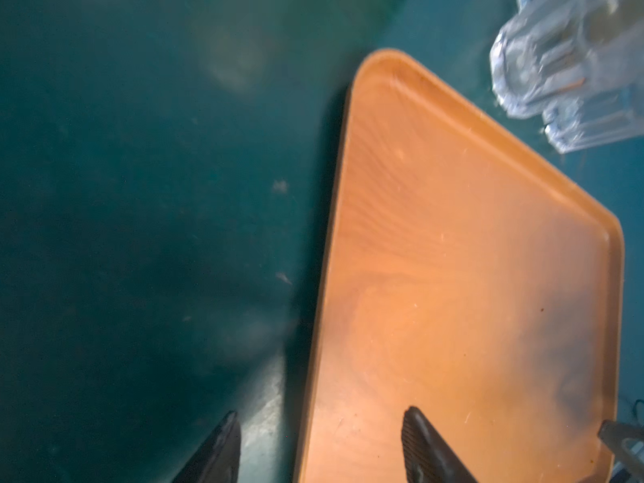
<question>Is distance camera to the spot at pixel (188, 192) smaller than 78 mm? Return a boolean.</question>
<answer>false</answer>
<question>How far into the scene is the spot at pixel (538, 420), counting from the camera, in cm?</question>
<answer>about 21.9 cm</answer>
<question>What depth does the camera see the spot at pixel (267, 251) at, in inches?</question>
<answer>about 4.7 in</answer>
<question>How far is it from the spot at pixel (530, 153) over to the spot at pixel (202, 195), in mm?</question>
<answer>about 239 mm</answer>
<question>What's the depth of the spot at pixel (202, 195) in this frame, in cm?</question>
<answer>about 10.9 cm</answer>
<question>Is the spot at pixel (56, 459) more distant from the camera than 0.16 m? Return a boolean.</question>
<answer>false</answer>
